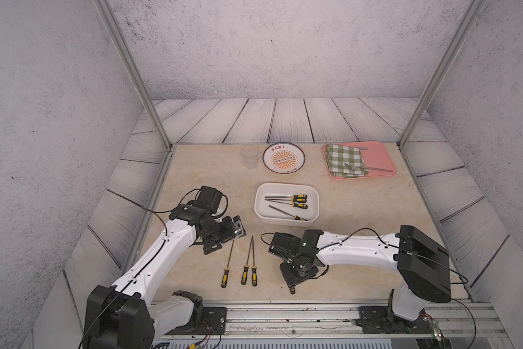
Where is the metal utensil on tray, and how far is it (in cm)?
(350, 167), 112.5 cm
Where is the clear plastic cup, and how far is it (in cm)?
(250, 153), 114.9 cm
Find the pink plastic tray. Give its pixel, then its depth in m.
(377, 161), 1.161 m
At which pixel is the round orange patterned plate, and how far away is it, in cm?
(283, 157), 117.9 cm
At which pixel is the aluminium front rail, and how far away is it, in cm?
(309, 321), 75.9 cm
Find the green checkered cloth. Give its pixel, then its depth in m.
(337, 156), 1.168 m
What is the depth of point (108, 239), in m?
0.820
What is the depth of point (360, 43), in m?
0.904
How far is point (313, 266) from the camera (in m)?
0.602
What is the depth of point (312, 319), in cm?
75.9
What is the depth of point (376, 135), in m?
1.246
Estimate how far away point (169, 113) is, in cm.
113.9
